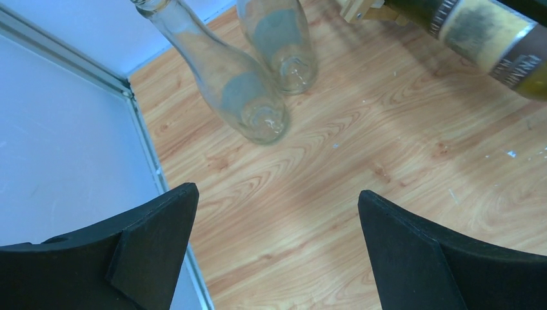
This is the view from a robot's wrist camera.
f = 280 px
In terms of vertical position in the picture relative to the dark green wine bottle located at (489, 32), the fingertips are further down.
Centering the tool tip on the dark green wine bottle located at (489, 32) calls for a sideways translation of 7.1 inches to the right.
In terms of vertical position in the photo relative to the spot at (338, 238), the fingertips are further up.
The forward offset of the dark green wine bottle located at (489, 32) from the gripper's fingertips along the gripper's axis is 6.2 inches.
